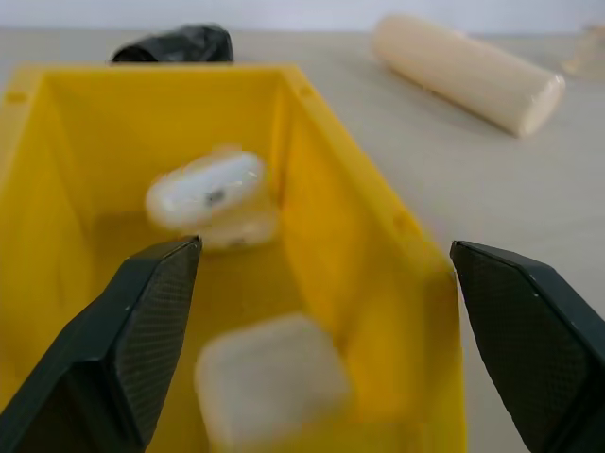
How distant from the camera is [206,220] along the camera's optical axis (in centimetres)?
18.3

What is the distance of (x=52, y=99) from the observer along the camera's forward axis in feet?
0.525

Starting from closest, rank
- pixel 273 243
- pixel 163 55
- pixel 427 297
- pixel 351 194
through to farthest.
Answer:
pixel 427 297 < pixel 351 194 < pixel 273 243 < pixel 163 55

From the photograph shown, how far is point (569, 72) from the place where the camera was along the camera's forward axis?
18.78 inches

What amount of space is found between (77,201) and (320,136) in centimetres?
12.3

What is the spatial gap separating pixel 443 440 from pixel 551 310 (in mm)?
42

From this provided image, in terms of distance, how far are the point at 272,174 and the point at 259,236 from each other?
0.040m

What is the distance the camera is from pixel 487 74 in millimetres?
350

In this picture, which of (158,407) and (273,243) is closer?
(158,407)

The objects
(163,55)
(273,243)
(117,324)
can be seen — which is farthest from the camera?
(163,55)

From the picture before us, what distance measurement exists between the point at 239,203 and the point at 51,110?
0.295 ft

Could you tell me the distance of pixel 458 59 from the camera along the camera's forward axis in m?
0.370

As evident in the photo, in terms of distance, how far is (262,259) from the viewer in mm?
194

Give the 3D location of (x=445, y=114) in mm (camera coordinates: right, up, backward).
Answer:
(136, 107, -350)

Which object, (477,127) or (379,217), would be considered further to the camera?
(477,127)

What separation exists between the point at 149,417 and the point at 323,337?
0.078 meters

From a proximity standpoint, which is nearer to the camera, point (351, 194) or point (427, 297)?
point (427, 297)

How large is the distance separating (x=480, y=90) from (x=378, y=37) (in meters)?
0.146

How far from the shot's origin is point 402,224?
0.357 ft

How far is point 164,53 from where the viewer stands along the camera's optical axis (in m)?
0.307

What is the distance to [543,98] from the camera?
1.041 feet

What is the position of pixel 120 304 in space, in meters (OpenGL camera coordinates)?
(-0.030, -0.013, -0.061)

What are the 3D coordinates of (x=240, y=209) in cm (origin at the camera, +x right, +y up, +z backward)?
(-3.1, 0.9, -19.0)
